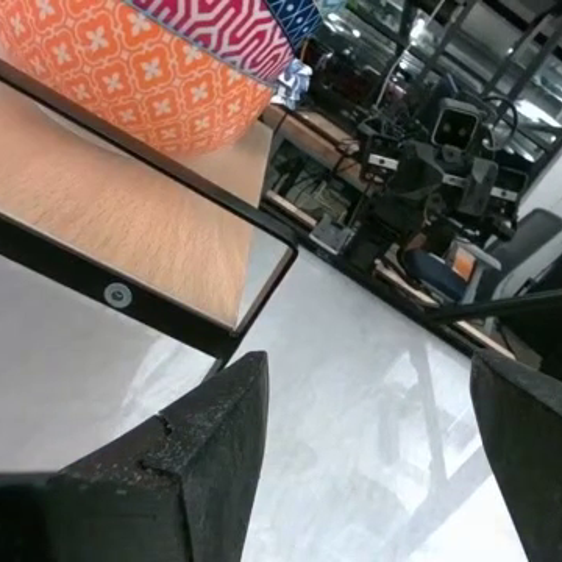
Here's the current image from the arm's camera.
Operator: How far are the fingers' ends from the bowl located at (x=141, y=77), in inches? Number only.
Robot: 5.4
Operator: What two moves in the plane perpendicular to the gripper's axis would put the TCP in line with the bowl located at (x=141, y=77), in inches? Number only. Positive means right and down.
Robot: (-2.9, -2.5)
